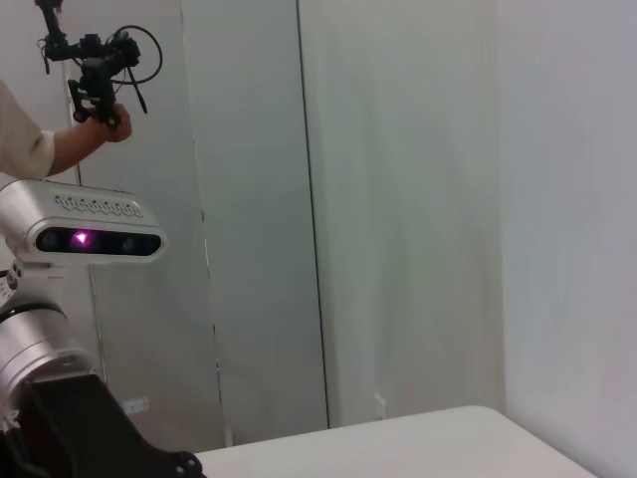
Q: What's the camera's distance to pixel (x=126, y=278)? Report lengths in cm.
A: approximately 185.5 cm
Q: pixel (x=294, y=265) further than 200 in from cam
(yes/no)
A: no
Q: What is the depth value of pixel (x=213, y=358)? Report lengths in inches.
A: approximately 75.9 in
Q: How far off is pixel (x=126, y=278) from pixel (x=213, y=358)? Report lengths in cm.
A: approximately 36.8 cm
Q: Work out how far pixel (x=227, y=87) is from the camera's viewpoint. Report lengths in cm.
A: approximately 174.7 cm
